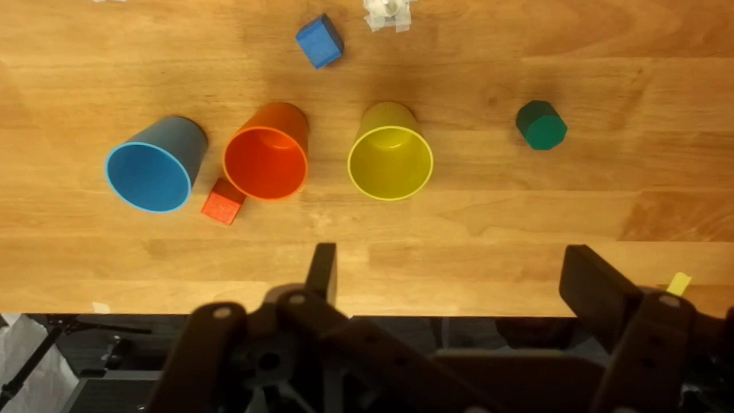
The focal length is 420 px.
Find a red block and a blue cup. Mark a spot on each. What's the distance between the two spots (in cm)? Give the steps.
Red block: at (225, 199), depth ~ 47.6 cm
Blue cup: at (153, 164), depth ~ 43.9 cm
Gap across the image ~ 7.2 cm
Depth gap = 47.6 - 43.9 = 3.7 cm
Distance = sqrt(gap across the image**2 + depth gap**2) = sqrt(7.2**2 + 3.7**2) = 8.1 cm
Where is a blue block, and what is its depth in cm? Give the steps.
Pixel: (317, 38)
Edges: (305, 53), (336, 32)
Span in the image = sqrt((336 - 305)**2 + (53 - 32)**2) = 37 px
Real span ~ 3.3 cm
Distance from the camera = focal length * real span / span in the image = 420 * 3.3 / 37 = 37.5 cm
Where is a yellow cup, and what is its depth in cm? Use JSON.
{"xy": [391, 156], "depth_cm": 44.8}
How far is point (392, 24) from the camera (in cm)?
38.9
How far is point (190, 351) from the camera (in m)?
0.093
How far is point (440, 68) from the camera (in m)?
0.414
